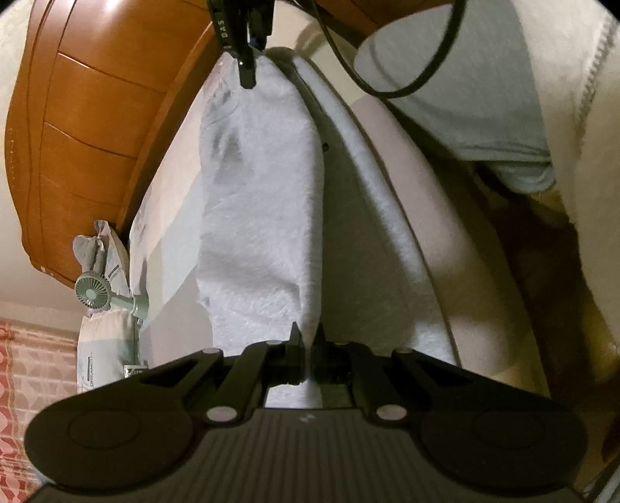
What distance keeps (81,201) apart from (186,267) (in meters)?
0.785

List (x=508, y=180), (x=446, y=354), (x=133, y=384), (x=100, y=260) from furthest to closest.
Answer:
1. (x=100, y=260)
2. (x=508, y=180)
3. (x=446, y=354)
4. (x=133, y=384)

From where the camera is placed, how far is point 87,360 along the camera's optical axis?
0.650 meters

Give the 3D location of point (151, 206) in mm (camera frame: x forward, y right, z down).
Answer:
(753, -457, -161)

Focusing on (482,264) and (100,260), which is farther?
(100,260)

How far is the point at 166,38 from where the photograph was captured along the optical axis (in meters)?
0.463

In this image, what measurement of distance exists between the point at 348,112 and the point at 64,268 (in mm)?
1689

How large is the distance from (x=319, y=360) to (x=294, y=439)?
0.054 m

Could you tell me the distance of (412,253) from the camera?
17.2 centimetres

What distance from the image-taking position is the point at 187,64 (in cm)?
52.9

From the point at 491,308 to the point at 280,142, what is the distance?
0.213 metres

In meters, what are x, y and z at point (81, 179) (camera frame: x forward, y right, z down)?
(0.753, -0.789, -0.285)

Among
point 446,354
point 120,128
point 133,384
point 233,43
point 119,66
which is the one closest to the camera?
point 133,384

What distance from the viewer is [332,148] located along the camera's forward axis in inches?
9.05

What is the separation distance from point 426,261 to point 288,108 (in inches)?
7.03

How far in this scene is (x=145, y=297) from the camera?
66.1cm

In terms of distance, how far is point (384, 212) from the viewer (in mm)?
189

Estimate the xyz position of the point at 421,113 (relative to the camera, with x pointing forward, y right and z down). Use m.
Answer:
(0.219, 0.103, -0.131)

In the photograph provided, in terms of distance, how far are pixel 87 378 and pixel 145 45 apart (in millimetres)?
927

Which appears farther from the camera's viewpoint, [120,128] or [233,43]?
[120,128]

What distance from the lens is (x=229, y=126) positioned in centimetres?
34.2

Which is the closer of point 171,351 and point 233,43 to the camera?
point 233,43

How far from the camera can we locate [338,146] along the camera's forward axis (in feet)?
0.739
